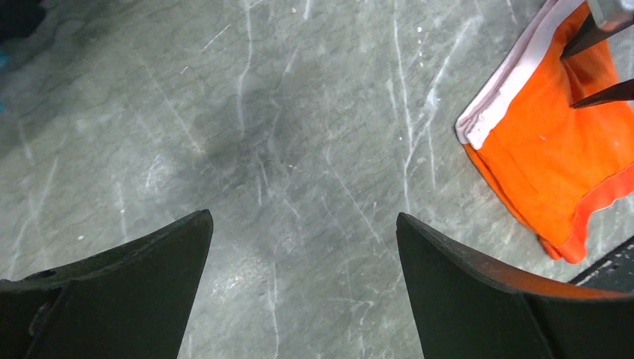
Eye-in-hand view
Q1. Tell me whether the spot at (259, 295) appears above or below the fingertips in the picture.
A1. below

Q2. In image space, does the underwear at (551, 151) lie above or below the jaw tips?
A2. above

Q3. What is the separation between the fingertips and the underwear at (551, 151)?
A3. 0.298 meters

